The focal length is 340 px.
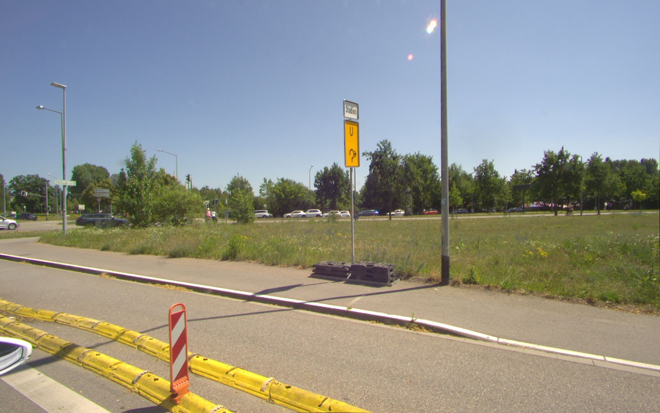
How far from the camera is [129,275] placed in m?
8.13

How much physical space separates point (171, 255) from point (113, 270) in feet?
7.11

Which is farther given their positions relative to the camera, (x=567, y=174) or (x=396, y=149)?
(x=567, y=174)

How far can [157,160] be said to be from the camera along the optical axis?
25570 mm

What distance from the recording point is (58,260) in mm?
10587

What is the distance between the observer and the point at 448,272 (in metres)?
6.40

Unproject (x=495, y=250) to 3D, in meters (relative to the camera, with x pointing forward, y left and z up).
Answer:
(10.69, -5.24, -1.15)

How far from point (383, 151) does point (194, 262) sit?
129 ft

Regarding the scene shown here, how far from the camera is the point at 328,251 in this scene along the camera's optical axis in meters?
10.0

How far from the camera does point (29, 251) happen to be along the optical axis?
13.0m

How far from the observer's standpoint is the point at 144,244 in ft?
39.3

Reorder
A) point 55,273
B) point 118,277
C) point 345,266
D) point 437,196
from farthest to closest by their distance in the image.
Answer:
point 437,196 → point 55,273 → point 118,277 → point 345,266

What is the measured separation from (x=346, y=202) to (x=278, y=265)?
233ft

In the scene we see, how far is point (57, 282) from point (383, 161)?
4008 centimetres

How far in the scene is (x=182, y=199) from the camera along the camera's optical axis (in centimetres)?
2698

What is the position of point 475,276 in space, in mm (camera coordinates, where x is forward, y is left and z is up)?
(6444, -2779, -1171)

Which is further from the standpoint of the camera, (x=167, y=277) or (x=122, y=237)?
(x=122, y=237)

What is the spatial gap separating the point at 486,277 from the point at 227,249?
741 cm

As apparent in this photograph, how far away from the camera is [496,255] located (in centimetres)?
916

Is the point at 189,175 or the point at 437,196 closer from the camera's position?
the point at 189,175

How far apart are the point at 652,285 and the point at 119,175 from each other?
91.3 feet

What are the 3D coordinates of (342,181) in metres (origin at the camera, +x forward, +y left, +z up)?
(69.92, -2.49, 6.19)

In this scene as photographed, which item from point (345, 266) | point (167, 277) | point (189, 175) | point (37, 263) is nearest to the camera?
point (345, 266)
